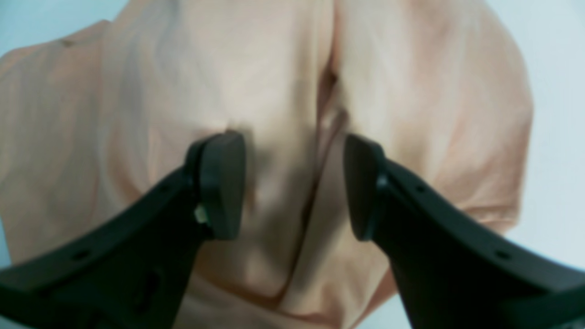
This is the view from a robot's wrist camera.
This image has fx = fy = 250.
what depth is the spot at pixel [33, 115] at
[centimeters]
around 18.6 cm
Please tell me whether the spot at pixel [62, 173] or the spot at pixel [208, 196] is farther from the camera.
the spot at pixel [62, 173]
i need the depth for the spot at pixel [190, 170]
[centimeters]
around 8.3 cm
